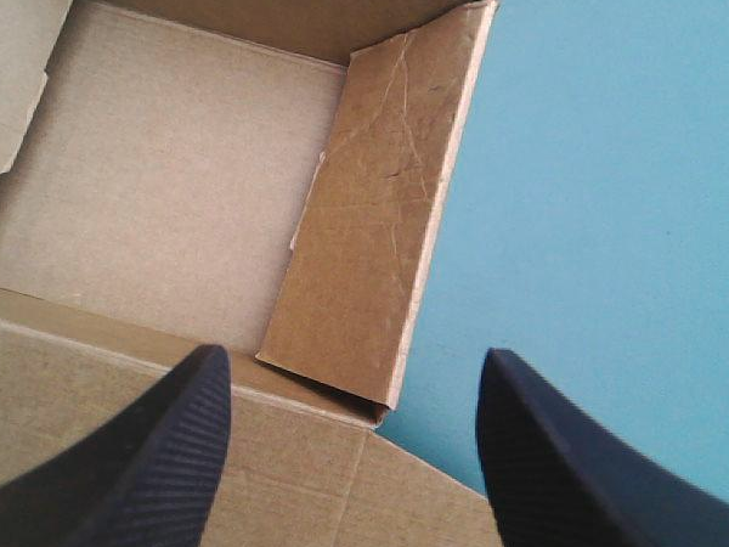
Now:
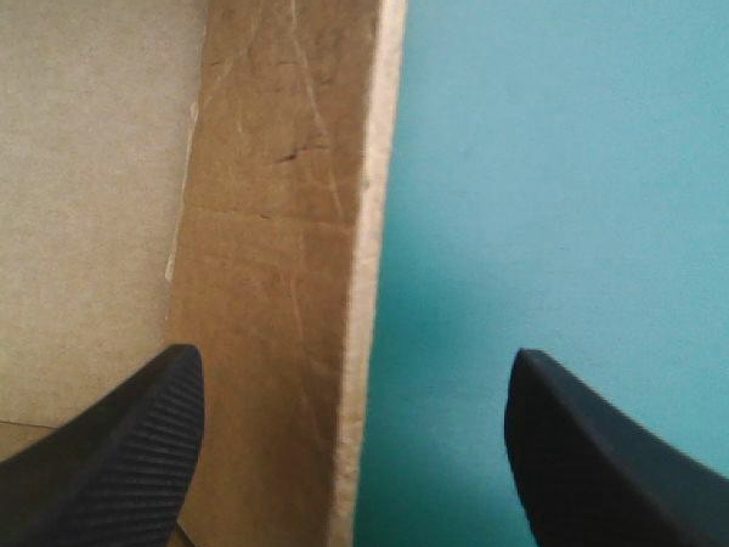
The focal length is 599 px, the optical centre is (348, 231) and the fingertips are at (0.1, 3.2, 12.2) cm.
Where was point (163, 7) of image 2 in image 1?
[304, 99]
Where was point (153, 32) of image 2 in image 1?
[297, 111]
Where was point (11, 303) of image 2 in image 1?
[177, 256]
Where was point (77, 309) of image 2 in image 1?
[219, 265]
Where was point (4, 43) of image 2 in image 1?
[206, 102]
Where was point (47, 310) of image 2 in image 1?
[200, 263]
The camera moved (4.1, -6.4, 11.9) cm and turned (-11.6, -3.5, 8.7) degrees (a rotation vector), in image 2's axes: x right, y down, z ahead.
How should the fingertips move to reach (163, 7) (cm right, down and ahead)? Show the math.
Same point in image 1: (304, 99)
Lens distortion: small
Without the rotation = (304, 99) rotated by (11.6, 3.5, -8.7) degrees = (309, -29)
Shift in x = 309 - 163 = 146 px
Pixels from centre = 309 - 348 = -39 px
Depth = (focal length · move right - pixels from centre · move ahead) / shift = (599 · 4.1 - (-39) · 11.9) / 146 = (2455.9 - (-464.1)) / 146 = 2920 / 146 = 20.0 cm
Right of the camera = (x - centre x) · depth / focal length = (163 - 348) · 20.0 / 599 = -6.2 cm
Down from the camera = (y - centre y) · depth / focal length = (7 - 231) · 20.0 / 599 = -7.5 cm
Offset = (right, down, depth) - fingertips = (-6.2, -7.5, 20.0) - (0.1, 3.2, 12.2) = (-6.3, -10.7, 7.8) cm
Would closing now pinch that exact spot? no
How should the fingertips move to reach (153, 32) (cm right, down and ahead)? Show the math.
Same point in image 1: (297, 111)
Lens distortion: small
Without the rotation = (297, 111) rotated by (11.6, 3.5, -8.7) degrees = (304, -14)
Shift in x = 304 - 153 = 151 px
Pixels from centre = 304 - 348 = -44 px
Depth = (focal length · move right - pixels from centre · move ahead) / shift = (599 · 4.1 - (-44) · 11.9) / 151 = (2455.9 - (-523.6)) / 151 = 2979.5 / 151 = 19.7 cm
Right of the camera = (x - centre x) · depth / focal length = (153 - 348) · 19.7 / 599 = -6.4 cm
Down from the camera = (y - centre y) · depth / focal length = (32 - 231) · 19.7 / 599 = -6.5 cm
Offset = (right, down, depth) - fingertips = (-6.4, -6.5, 19.7) - (0.1, 3.2, 12.2) = (-6.5, -9.7, 7.5) cm
Would closing now pinch that exact spot? no
